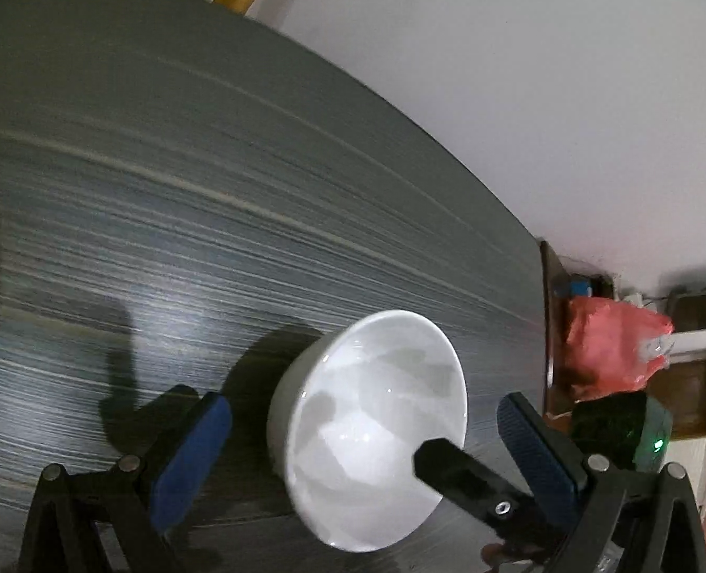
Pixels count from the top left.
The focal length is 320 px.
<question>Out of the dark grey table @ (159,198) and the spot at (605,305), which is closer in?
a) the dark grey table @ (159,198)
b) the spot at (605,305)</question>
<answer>a)</answer>
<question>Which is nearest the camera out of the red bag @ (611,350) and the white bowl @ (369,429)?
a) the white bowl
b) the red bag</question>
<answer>a)</answer>
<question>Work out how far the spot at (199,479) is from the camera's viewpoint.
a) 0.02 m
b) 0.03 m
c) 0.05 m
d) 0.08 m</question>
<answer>d)</answer>
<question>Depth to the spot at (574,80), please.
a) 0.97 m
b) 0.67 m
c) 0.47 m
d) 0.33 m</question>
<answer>d)</answer>
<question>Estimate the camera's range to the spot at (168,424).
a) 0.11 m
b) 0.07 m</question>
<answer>a)</answer>
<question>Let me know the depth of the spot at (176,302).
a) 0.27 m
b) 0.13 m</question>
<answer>b)</answer>
